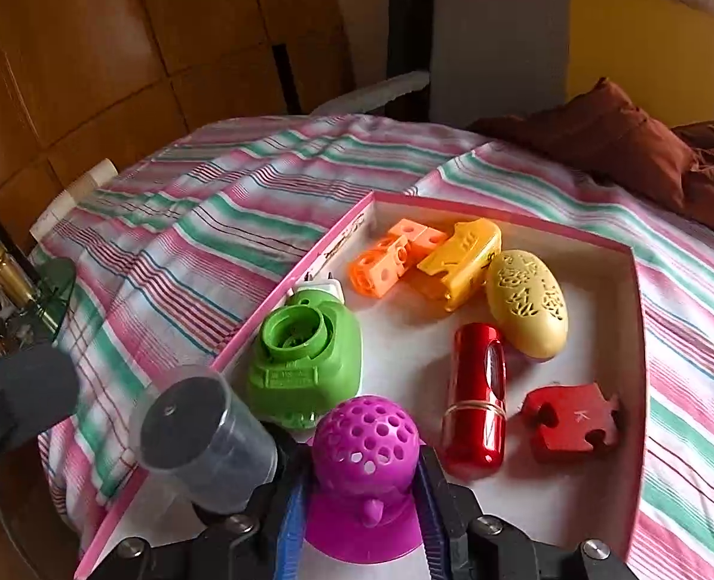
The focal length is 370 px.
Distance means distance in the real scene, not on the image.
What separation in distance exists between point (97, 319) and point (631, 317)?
0.40 m

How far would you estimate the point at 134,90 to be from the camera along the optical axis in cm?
72.5

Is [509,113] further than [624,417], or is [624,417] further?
[509,113]

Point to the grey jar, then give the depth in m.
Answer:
(202, 436), 0.097 m

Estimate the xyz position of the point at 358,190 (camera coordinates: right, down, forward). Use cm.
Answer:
(0.2, -9.5, 34.1)

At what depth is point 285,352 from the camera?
14.6 centimetres

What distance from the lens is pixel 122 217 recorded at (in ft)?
1.47

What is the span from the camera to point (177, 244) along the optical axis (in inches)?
13.00

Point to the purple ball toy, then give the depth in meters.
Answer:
(367,447), 0.089 meters

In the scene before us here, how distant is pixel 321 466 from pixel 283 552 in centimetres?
3.0

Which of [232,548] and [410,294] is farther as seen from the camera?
[410,294]

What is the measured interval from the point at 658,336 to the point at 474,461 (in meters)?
0.16

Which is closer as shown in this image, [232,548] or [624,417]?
[232,548]

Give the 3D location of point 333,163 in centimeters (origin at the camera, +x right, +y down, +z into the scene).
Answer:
(-2.6, -14.6, 40.4)

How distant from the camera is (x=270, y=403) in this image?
0.14 meters

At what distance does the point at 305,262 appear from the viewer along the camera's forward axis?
0.705ft

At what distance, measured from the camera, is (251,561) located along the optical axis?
5.9 cm

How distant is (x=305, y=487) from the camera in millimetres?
90

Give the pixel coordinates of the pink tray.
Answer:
[639, 358]

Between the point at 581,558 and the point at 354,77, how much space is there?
163.3 centimetres
